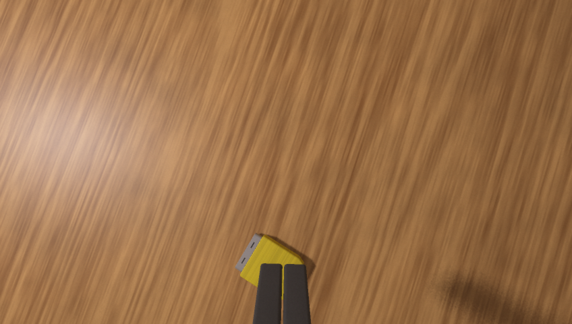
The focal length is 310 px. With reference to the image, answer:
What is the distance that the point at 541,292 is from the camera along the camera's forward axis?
253 mm

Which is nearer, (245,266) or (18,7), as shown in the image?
(245,266)

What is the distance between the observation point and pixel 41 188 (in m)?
0.291

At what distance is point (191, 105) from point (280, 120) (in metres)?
0.085

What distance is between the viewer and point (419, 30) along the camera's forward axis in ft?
0.914

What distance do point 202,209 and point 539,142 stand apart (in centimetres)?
29.7

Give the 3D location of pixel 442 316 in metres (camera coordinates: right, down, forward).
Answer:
(0.129, 0.128, 0.257)

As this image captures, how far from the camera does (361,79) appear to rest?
278 millimetres

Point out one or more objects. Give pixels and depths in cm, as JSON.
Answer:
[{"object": "plug", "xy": [264, 254], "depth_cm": 26.1}]

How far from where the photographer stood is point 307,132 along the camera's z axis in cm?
27.8

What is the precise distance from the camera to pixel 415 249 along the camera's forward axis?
0.862ft

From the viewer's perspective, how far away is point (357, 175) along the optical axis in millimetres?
271

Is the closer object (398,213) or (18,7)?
(398,213)

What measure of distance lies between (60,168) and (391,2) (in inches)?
13.54

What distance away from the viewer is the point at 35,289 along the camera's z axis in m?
0.283

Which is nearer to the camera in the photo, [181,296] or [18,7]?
[181,296]

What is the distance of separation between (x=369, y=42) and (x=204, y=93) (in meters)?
0.158

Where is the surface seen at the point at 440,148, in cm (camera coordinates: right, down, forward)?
(13.4, -1.1, 26.8)
